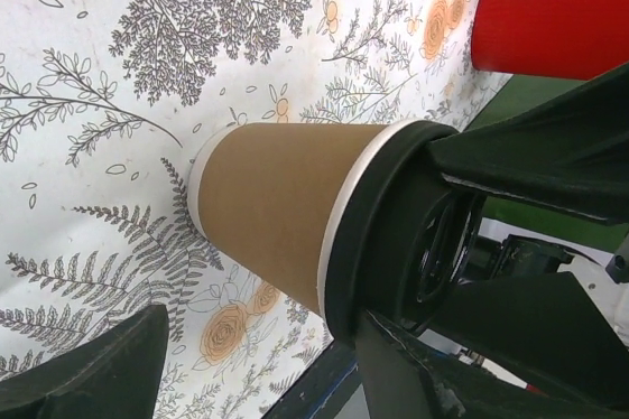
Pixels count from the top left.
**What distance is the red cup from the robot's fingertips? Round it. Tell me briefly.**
Estimated at 40 centimetres.

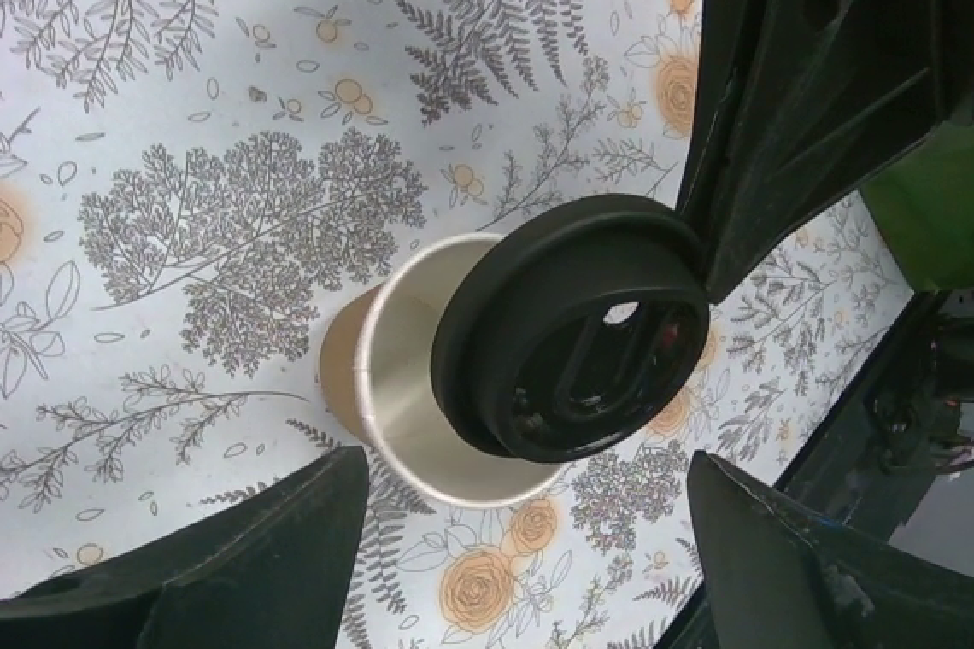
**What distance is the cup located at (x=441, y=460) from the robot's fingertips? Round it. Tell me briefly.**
Estimated at 8 centimetres.

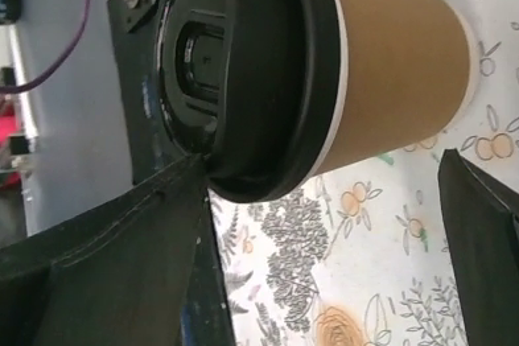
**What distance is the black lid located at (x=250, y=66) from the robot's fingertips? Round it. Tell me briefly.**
Estimated at 4 centimetres.

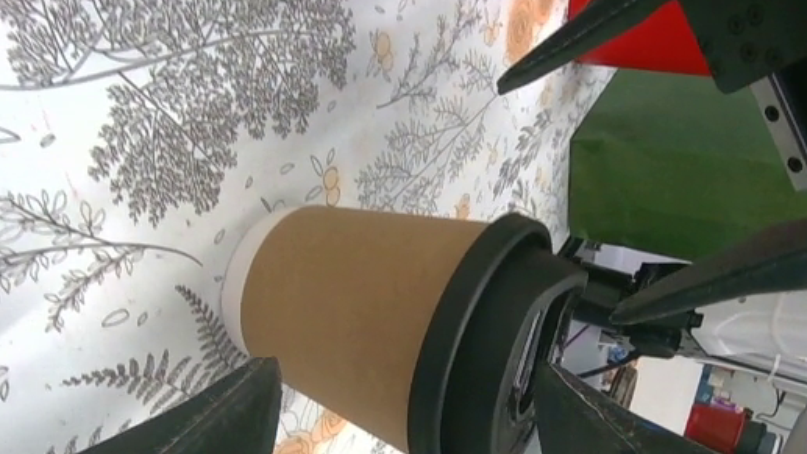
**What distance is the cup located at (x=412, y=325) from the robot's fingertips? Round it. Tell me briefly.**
Estimated at 2 centimetres.

